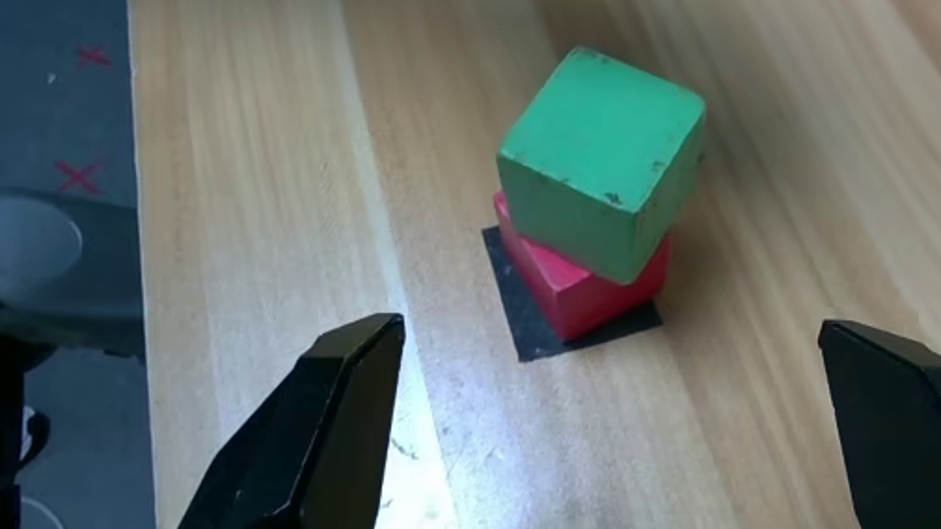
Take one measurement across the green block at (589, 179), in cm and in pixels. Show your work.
Real size ≈ 5.3 cm
Edge pixels: (553, 248), (645, 74)
Apparent size = √((645 − 553)² + (248 − 74)²) = 197 px
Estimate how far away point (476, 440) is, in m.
0.23
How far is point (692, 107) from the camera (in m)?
0.18
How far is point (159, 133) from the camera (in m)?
0.29
